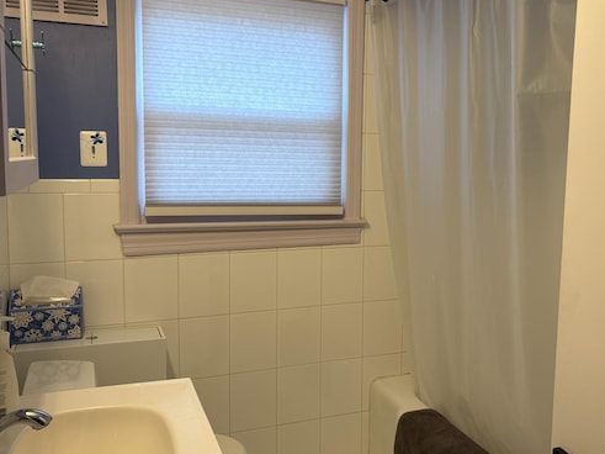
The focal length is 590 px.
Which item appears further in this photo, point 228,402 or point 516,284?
point 228,402

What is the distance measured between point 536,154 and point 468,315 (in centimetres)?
63

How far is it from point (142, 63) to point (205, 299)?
93 cm

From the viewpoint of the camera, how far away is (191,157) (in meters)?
2.30

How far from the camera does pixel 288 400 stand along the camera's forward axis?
254cm

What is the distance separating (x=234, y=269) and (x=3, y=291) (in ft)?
2.69

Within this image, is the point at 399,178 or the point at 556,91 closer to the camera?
the point at 556,91

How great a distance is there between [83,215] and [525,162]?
1556 mm

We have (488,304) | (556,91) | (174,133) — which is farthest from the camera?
(174,133)

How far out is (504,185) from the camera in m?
1.82

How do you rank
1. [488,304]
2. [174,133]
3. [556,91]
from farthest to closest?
[174,133] → [488,304] → [556,91]

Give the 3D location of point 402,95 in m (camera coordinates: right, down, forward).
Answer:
(0.40, -0.53, 2.33)

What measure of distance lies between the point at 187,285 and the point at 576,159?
1748 mm

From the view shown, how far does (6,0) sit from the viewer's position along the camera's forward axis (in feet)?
2.82

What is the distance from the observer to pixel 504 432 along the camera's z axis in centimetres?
189

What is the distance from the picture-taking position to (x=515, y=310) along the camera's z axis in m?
1.77

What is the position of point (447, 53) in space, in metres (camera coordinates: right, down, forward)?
(0.52, -0.62, 2.06)

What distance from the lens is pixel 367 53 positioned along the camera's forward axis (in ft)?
8.17

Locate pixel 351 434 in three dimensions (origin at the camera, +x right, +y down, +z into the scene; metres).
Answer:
(0.23, 0.95, 2.66)

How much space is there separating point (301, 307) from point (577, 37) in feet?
5.94

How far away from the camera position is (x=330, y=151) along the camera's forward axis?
249 centimetres

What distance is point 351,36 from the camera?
2444 millimetres

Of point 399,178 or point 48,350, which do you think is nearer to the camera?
point 48,350
